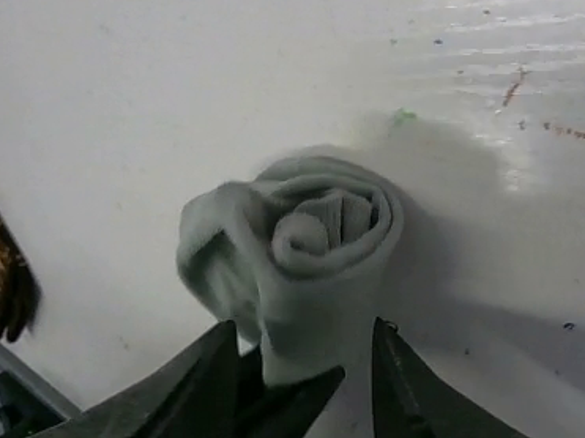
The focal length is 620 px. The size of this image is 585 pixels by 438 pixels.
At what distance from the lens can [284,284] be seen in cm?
14.5

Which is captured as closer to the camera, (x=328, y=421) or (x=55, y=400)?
(x=328, y=421)

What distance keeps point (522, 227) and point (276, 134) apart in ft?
0.273

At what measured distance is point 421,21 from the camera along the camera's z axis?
0.144 meters

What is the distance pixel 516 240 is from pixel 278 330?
0.203 feet

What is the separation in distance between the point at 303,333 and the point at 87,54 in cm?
17.0

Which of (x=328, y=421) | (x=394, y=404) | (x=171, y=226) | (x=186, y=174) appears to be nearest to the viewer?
(x=394, y=404)

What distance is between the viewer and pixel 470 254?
0.151 m

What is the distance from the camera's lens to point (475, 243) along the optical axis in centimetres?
14.9

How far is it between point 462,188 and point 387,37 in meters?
0.041

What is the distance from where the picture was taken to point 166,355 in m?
0.296

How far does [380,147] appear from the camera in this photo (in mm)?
164

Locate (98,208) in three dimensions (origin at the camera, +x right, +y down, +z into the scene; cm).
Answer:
(-9.3, -0.4, 30.3)

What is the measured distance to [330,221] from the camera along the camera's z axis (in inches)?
6.20

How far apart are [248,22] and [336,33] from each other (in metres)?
0.035

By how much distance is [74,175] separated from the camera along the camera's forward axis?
1.024 ft

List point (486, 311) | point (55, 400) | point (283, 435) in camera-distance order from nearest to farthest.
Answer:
point (486, 311) → point (283, 435) → point (55, 400)

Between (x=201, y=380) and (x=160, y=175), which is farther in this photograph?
(x=160, y=175)

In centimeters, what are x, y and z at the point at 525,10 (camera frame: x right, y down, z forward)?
(4.7, -4.2, 12.6)

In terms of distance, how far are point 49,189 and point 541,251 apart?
0.277 metres

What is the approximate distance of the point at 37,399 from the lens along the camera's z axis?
18.15 inches

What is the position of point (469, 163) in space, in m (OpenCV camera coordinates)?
(0.041, -0.013, 0.145)

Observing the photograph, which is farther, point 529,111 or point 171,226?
point 171,226
